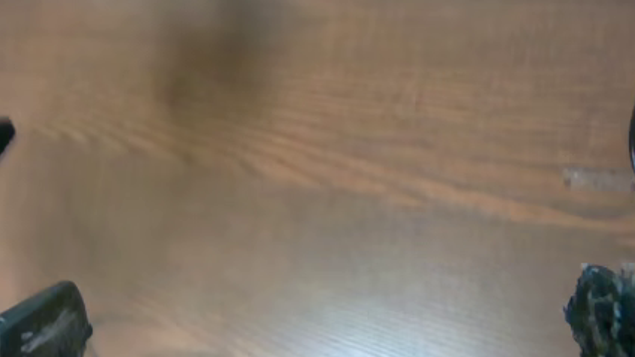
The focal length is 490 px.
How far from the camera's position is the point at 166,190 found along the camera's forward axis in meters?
0.558

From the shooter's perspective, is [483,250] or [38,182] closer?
[483,250]

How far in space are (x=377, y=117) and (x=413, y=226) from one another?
0.108 meters

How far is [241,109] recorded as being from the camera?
0.530 metres

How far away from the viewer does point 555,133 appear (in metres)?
0.391

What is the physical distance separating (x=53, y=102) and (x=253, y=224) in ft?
1.261

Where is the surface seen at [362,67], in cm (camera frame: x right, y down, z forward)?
(4.4, -10.9, 47.4)

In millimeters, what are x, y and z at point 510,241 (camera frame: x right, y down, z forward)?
(155, 50, 395)

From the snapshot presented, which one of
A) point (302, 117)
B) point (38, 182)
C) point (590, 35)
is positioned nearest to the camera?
point (590, 35)

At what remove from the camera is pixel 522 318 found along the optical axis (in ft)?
1.258

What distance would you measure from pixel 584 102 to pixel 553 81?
3.0 cm

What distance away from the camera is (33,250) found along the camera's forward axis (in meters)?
0.641

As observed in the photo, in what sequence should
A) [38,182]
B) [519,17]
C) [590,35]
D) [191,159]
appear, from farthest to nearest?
[38,182], [191,159], [519,17], [590,35]

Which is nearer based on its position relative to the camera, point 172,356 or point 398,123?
point 398,123

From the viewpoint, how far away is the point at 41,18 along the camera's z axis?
720mm

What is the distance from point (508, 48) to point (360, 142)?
15.6cm

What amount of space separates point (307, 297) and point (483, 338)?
15.9 centimetres

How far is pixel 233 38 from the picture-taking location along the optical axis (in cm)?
55.0

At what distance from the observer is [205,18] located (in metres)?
0.574

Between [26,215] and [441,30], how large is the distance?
587 millimetres

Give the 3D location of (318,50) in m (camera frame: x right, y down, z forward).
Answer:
(0.002, -0.134, 0.498)

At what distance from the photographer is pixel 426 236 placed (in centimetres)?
42.4

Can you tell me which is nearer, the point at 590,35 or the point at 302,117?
the point at 590,35
